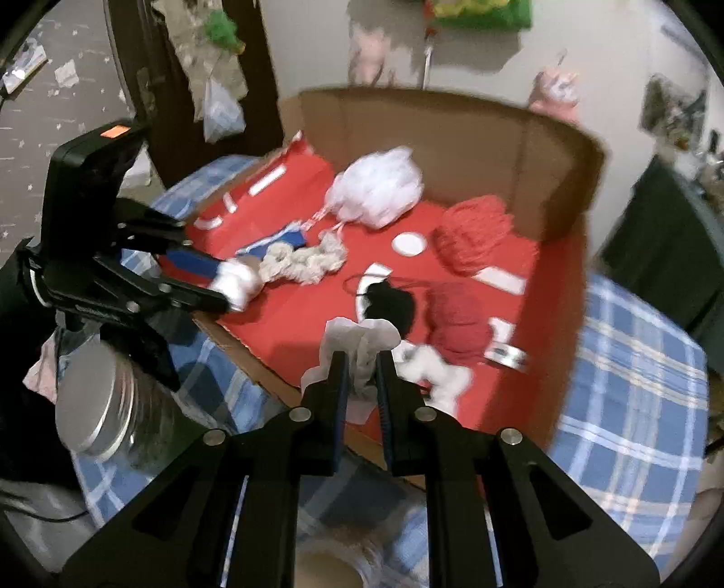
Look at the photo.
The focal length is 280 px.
Give the 3D distance separating pixel (169, 108) and pixel (308, 59). Report lengths in mm. Digits only.
712
I want to know how far pixel (215, 293) is from pixel (536, 388). Report lengths in mm. Digits only.
216
Tell me the distance from the camera to pixel (365, 313). Report lengths in mm. Digits only.
218
which of pixel (536, 388) and pixel (254, 267) does the camera see from farther away
pixel (254, 267)
Tell me the distance from the viewpoint to pixel (308, 59). Report lengths in mm. Digits only.
1031
What depth would a depth sensor at the camera report for pixel (169, 108)? Report lengths in mm. Digits only.
832
From the camera's point of view, which is nearer: pixel (205, 174) or pixel (215, 293)?
pixel (215, 293)
Let me check the distance from pixel (365, 313) to pixel (205, 174). Report lengths in mm. Digits only.
509
